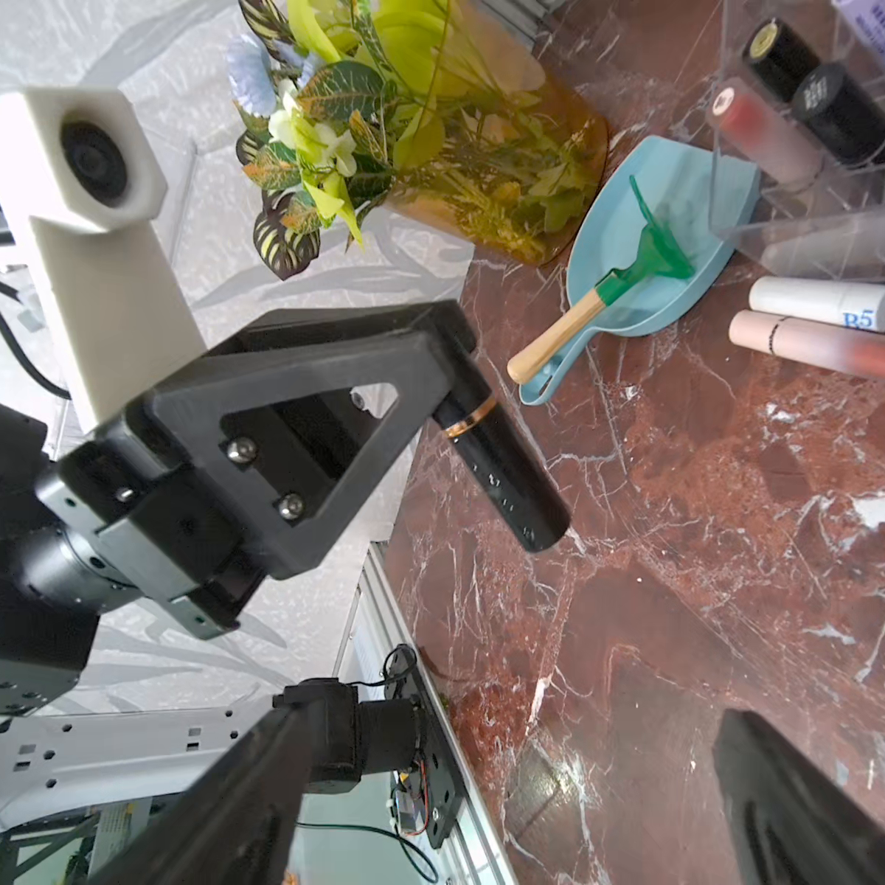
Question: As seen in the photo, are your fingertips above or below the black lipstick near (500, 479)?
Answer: below

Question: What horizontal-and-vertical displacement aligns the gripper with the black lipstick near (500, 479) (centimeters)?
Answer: left 0.3 / up 1.1

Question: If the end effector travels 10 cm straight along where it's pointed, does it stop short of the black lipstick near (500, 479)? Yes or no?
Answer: no

